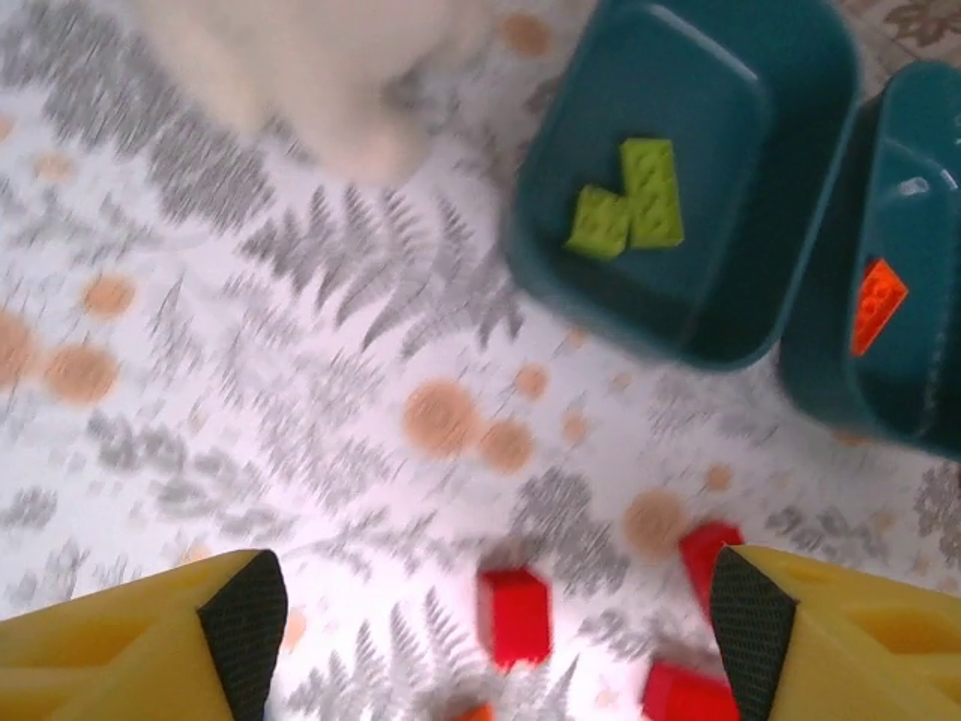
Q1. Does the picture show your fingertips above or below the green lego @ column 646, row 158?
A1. below

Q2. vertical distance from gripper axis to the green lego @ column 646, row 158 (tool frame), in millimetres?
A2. 28 millimetres up

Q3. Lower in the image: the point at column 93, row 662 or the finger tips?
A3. the point at column 93, row 662

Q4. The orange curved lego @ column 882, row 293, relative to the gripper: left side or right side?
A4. right

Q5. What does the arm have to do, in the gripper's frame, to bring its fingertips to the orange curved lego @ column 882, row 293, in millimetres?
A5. 272 millimetres right, 61 millimetres down, 314 millimetres forward

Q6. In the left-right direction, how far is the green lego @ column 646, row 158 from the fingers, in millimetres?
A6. 95 millimetres right

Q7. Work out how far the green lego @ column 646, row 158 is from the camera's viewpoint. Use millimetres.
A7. approx. 355 millimetres

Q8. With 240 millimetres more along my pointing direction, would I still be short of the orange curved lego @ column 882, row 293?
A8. yes

